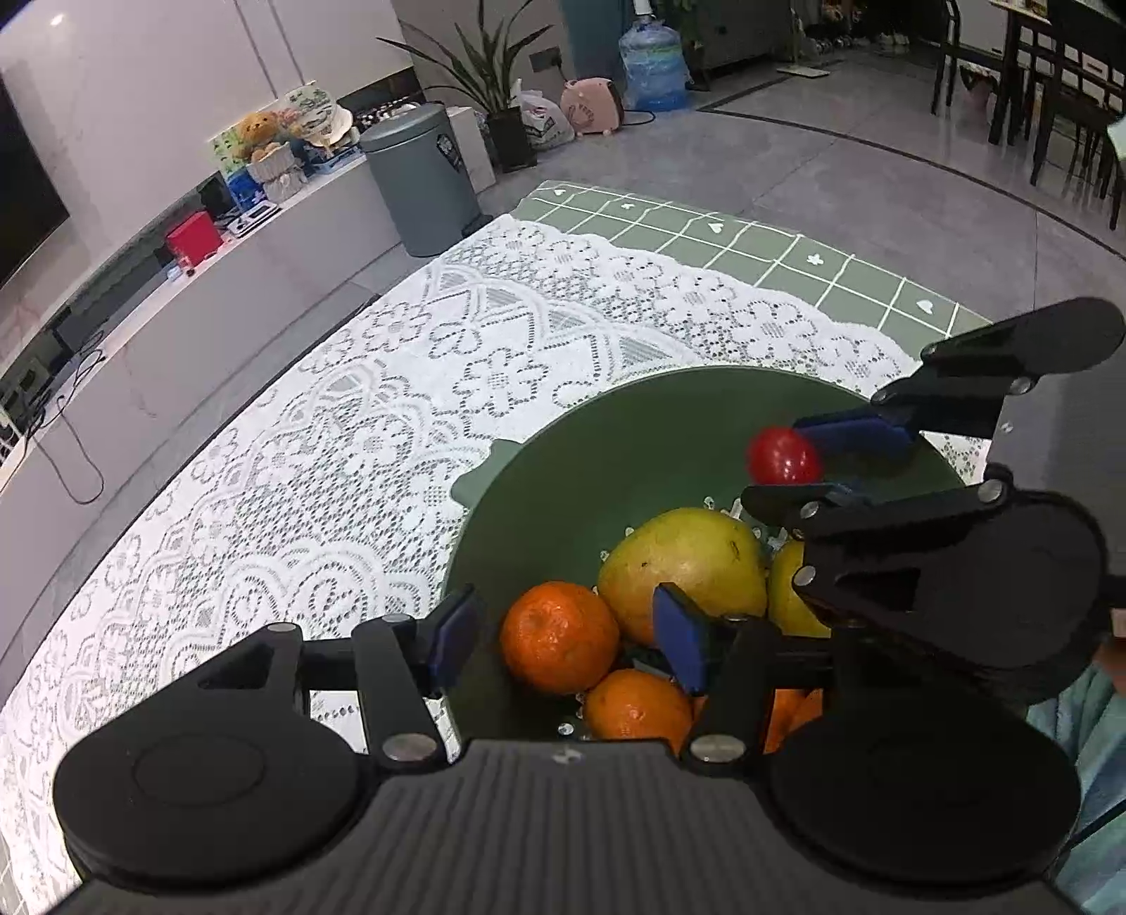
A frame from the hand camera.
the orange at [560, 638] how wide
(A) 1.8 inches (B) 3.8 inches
A
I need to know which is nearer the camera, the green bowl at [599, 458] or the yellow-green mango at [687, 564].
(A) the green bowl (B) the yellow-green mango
B
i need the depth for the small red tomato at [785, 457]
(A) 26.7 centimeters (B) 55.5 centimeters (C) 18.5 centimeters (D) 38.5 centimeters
C
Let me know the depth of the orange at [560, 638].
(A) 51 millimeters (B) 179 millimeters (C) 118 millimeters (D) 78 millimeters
B
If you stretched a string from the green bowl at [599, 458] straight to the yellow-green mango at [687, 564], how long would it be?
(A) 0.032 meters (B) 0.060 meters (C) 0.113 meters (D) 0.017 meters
B
